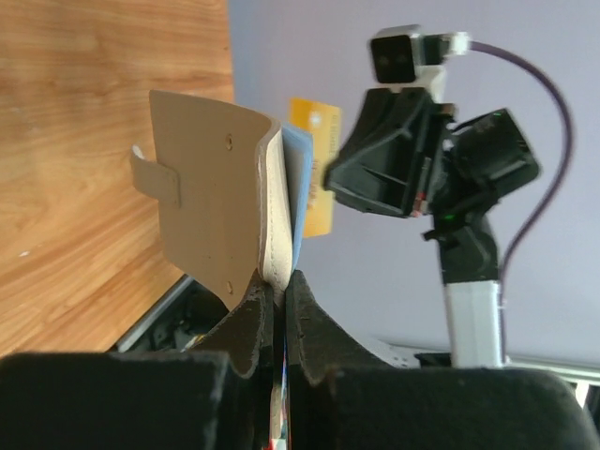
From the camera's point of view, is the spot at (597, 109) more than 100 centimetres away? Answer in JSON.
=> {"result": false}
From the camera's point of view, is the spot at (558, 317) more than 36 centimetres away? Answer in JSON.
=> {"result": true}
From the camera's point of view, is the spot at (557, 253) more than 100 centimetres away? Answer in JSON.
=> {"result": false}
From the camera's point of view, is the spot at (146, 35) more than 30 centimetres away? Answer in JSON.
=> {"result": true}
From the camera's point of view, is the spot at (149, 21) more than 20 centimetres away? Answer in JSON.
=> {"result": true}
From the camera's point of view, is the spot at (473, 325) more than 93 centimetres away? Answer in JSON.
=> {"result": false}
